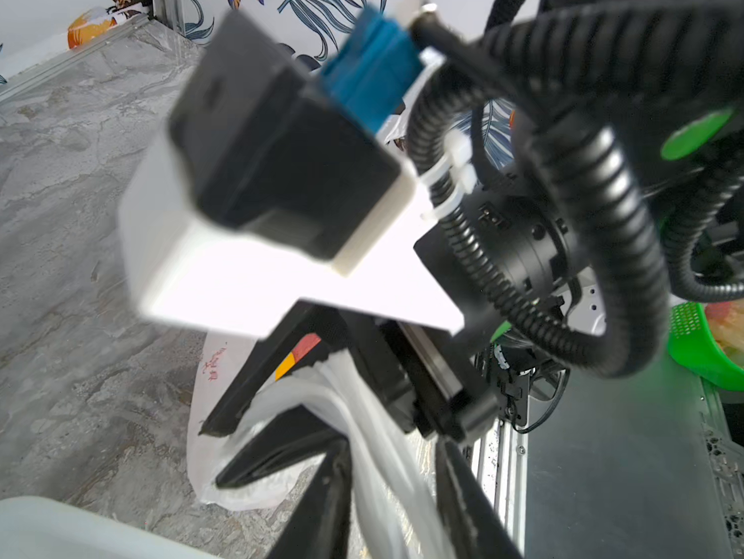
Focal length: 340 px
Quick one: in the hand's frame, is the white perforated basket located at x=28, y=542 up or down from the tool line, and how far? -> Down by 6.4in.
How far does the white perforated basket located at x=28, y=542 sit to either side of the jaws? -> Left by 9.5in.
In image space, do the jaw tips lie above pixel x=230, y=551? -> Yes.
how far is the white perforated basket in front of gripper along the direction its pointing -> 2.3in.
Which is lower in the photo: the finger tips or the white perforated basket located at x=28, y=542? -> The white perforated basket located at x=28, y=542.
